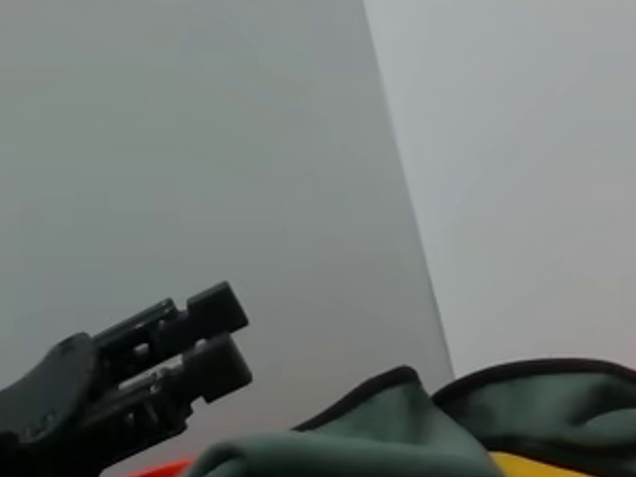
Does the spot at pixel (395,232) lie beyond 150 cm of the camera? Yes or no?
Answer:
No.
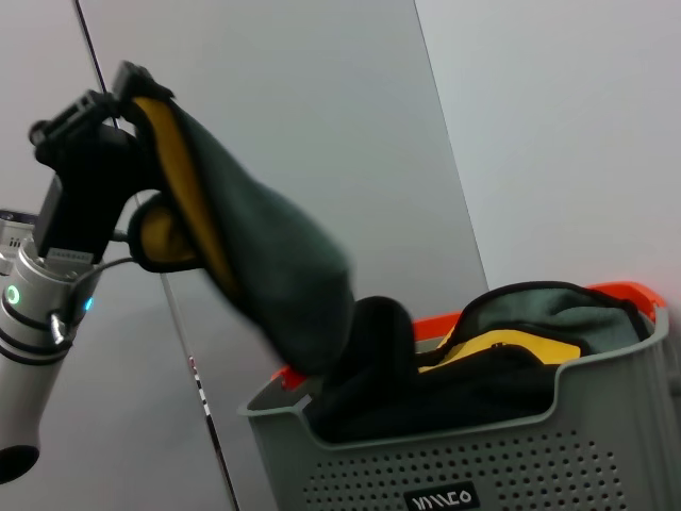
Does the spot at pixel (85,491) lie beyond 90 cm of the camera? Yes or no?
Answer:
No.
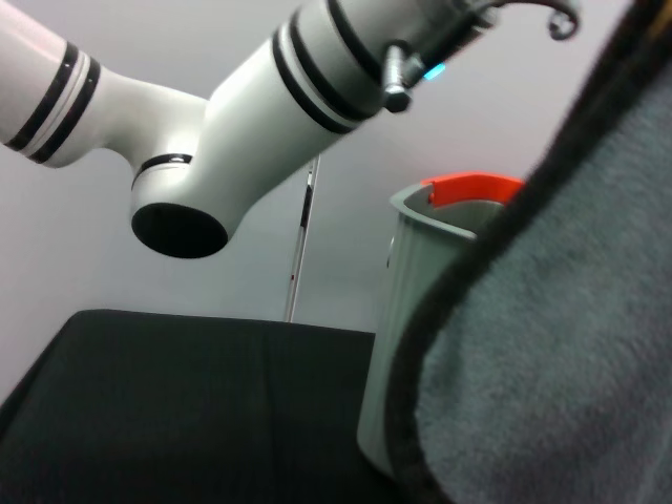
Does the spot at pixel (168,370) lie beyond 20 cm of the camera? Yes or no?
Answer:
Yes.
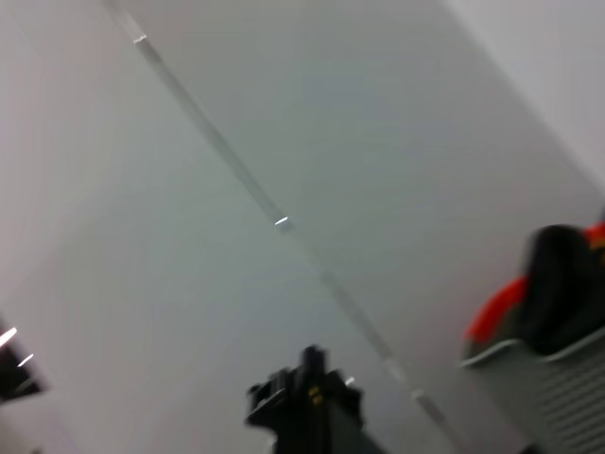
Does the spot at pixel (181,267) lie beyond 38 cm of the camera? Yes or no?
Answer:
Yes.
